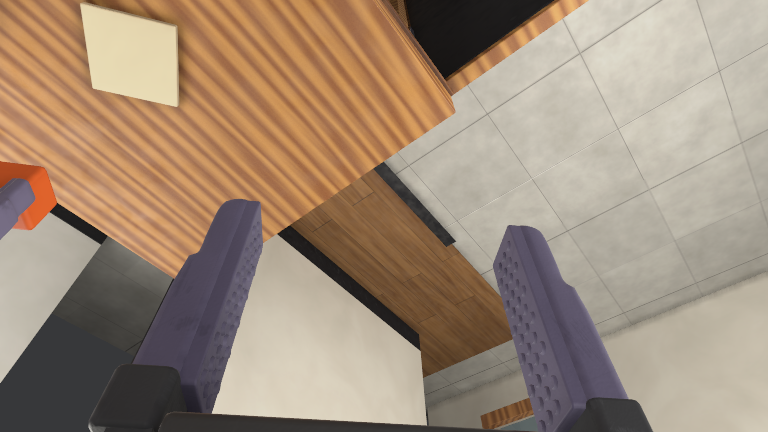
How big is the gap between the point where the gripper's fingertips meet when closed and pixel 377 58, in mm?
447

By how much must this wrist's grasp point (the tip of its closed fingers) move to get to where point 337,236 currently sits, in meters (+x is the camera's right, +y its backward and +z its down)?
(-0.231, -2.099, 0.096)

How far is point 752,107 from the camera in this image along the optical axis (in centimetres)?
183.8

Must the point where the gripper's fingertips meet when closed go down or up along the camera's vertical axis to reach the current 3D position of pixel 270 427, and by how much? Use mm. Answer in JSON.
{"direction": "down", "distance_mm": 25}

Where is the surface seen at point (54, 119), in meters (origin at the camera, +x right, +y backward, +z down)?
(-0.425, -0.578, -0.124)

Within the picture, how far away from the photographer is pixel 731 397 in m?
2.18

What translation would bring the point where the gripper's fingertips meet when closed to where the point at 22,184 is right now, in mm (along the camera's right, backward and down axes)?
(-237, -163, -26)

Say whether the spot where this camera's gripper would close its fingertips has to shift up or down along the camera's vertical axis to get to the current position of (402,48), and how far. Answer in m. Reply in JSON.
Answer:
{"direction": "up", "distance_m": 0.202}

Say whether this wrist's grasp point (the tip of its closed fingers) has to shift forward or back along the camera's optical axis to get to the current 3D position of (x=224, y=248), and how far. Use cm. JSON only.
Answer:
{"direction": "back", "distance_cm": 2.5}

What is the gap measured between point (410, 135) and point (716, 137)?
1.93 m

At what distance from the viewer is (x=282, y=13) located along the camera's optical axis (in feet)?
1.65

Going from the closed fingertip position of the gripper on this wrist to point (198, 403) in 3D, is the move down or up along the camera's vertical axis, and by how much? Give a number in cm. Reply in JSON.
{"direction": "down", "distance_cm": 2.9}

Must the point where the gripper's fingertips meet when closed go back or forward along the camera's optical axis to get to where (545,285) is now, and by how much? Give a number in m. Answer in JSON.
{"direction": "back", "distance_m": 0.021}

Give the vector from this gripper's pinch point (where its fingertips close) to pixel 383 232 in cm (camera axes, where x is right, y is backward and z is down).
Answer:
(-0.2, -208.5, 7.6)

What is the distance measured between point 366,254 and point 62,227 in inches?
55.49

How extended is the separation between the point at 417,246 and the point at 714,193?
1.42 metres

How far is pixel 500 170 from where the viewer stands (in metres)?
2.01

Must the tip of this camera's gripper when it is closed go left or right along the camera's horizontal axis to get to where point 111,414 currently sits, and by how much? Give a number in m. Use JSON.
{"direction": "left", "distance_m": 0.042}

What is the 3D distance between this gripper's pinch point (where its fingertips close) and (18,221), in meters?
0.32

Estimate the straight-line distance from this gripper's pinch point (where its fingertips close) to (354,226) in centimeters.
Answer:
206.5
